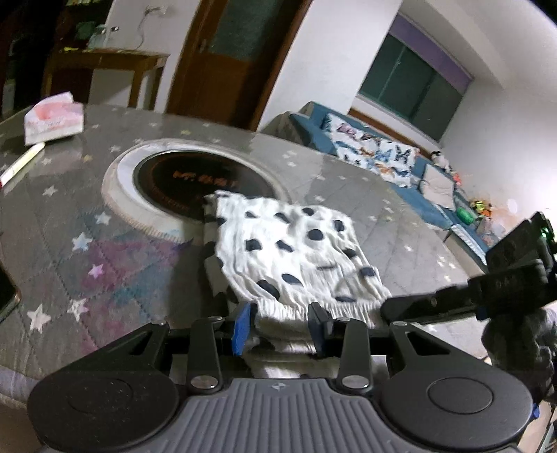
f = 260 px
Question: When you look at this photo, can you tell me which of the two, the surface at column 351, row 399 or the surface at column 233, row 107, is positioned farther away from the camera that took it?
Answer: the surface at column 233, row 107

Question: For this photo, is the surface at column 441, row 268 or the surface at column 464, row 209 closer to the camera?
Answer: the surface at column 441, row 268

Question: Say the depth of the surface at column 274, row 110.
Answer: ~2.06 metres

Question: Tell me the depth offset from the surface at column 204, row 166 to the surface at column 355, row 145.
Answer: ~1.70 metres

